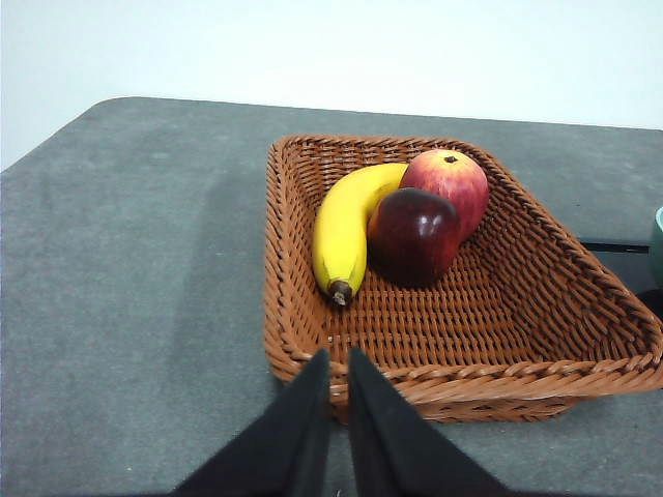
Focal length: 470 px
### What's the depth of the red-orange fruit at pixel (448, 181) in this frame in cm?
34.3 cm

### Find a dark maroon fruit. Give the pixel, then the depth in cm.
(414, 236), 30.3 cm

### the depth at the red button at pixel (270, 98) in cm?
This image doesn't seem to have a red button in it.

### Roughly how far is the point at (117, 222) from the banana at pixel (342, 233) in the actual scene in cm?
21.0 cm

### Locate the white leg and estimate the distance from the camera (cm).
I can't see the white leg here.

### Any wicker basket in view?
Yes

